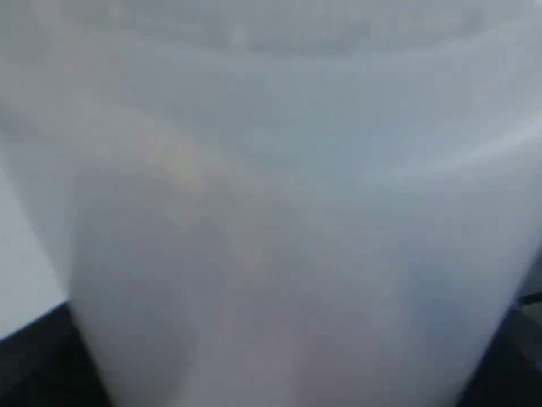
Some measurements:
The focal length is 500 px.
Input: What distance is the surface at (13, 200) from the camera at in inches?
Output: 13.5 in
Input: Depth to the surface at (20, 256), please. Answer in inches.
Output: 13.1 in
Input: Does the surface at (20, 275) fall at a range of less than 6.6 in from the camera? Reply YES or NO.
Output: NO
